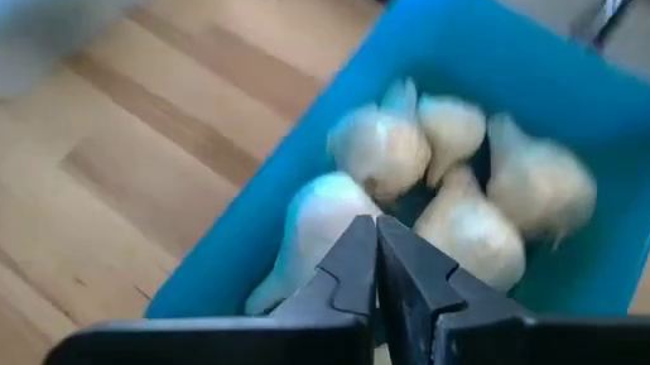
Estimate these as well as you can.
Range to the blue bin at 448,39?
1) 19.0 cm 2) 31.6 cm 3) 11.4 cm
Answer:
1
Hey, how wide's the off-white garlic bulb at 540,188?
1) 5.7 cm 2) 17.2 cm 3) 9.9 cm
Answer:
1
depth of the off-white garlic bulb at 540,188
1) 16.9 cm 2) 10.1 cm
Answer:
1
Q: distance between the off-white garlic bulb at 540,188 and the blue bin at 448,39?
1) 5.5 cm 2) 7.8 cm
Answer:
2
